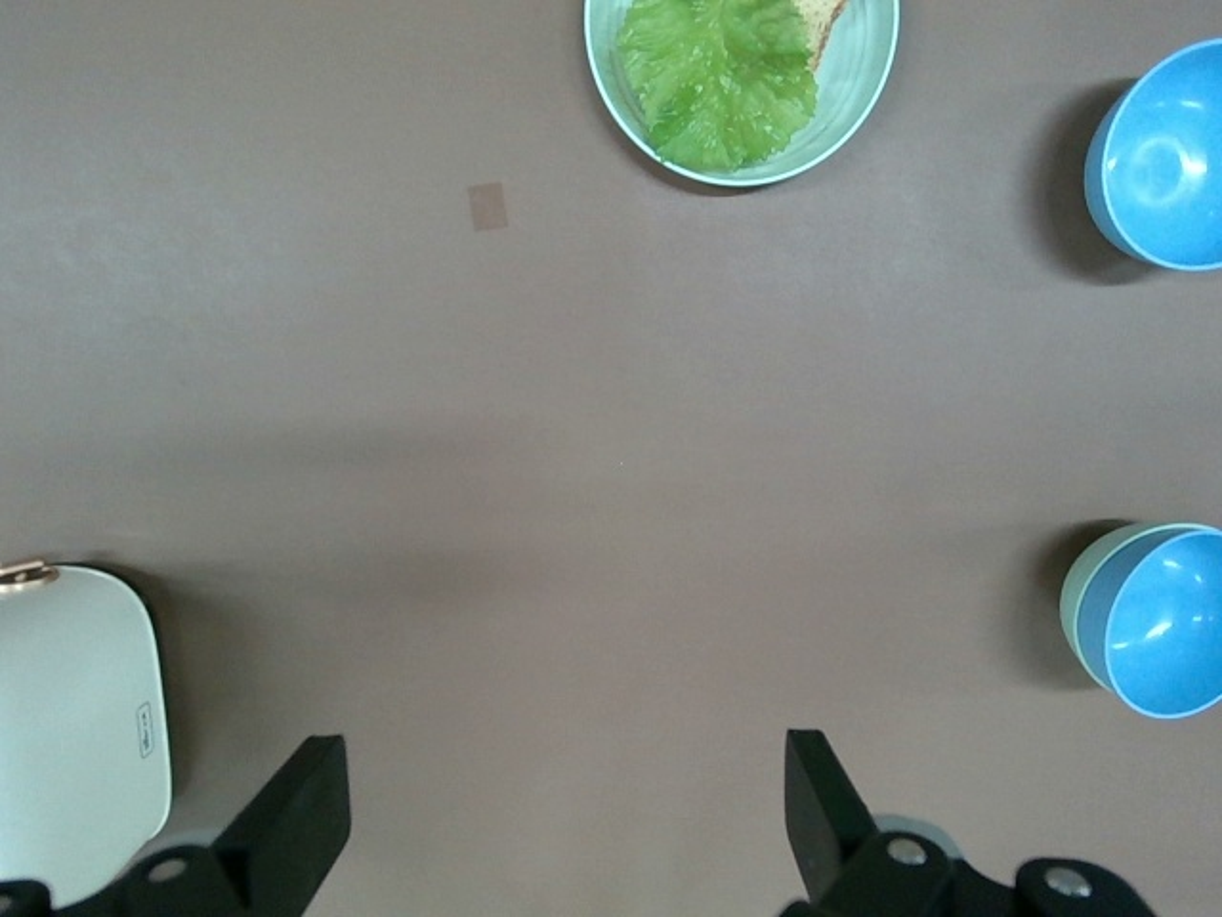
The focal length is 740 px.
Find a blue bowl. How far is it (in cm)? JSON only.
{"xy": [1156, 148], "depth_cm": 48.8}
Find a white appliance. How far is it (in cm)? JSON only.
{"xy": [83, 702], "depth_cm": 47.7}
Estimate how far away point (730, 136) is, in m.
0.466
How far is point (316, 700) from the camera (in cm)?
57.8
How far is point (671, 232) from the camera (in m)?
0.508
